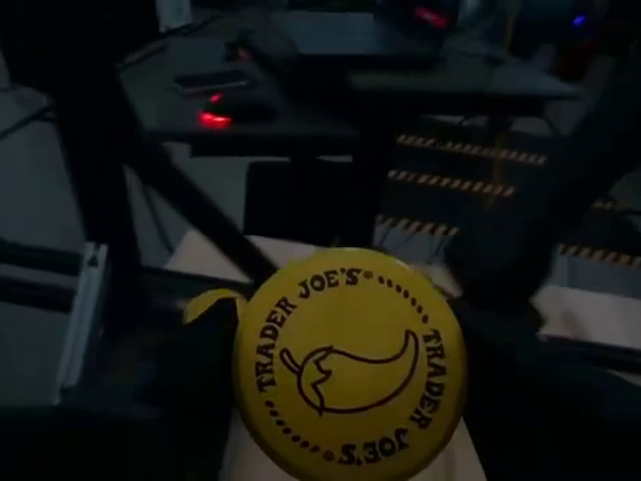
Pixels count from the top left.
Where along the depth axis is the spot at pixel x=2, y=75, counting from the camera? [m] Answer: 3.079 meters
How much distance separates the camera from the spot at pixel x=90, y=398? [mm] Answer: 59 millimeters
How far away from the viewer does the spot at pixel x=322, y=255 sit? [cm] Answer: 9.2 centimeters
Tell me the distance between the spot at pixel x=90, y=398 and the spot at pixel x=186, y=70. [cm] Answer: 101.1 centimeters
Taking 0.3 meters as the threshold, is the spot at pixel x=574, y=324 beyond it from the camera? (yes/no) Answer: Yes
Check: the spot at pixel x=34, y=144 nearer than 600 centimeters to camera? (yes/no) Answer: Yes
